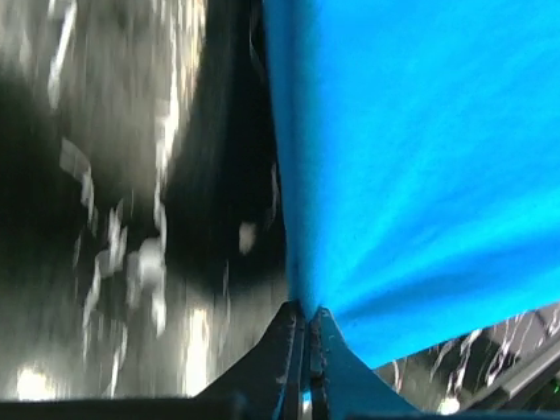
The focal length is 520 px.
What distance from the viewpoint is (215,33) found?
0.124 m

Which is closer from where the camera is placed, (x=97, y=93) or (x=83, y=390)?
(x=97, y=93)

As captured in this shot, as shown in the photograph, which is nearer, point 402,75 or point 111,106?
point 111,106

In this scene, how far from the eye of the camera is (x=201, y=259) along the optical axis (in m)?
0.148

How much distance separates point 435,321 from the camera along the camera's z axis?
0.179m

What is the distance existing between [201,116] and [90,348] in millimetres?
67

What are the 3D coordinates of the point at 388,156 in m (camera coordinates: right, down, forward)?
(0.032, -0.016, 0.153)

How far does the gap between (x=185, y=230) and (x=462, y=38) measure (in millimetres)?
102

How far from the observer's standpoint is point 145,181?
0.128 meters

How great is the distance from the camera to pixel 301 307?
13.6cm

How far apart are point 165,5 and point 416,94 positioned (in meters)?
0.076

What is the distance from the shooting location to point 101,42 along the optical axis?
109 mm

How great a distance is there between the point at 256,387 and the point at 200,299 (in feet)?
0.244

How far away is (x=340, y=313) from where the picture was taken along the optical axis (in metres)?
0.153

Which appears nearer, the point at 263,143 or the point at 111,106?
the point at 111,106

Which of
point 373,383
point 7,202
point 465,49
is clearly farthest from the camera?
point 465,49

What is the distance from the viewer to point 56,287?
12.3 centimetres

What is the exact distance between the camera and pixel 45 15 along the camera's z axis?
0.101 metres

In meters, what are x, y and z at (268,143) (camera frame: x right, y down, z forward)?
(-0.003, -0.018, 0.147)

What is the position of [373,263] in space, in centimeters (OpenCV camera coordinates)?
(2.9, 1.7, 15.6)

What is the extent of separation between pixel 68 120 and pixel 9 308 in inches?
1.76

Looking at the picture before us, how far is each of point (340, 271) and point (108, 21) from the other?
86 millimetres

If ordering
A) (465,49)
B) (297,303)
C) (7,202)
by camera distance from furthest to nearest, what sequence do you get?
(465,49), (297,303), (7,202)
